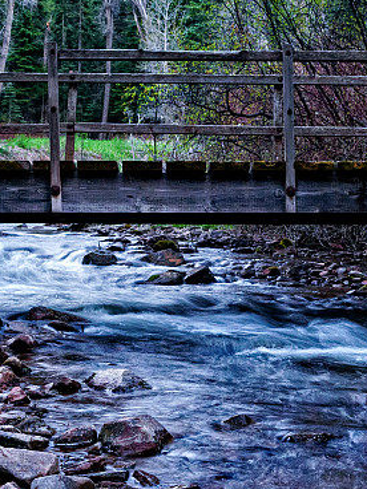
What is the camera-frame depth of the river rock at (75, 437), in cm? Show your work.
Edges: (52, 440), (98, 433)
Physical size parallel to the image plane: about 26.0 cm
Size in the image = sqrt((98 - 52)^2 + (440 - 433)^2) = 47 px
Focal length: about 840 px
Depth = focal length * physical size / size in the image = 840 * 26.0 / 47 = 464.7 cm
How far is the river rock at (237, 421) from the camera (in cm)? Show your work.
Edges: (215, 427), (252, 417)
Physical size parallel to the image plane: about 24.7 cm
Size in the image = sqrt((252 - 215)^2 + (427 - 417)^2) = 38 px
Depth = focal length * physical size / size in the image = 840 * 24.7 / 38 = 546.0 cm
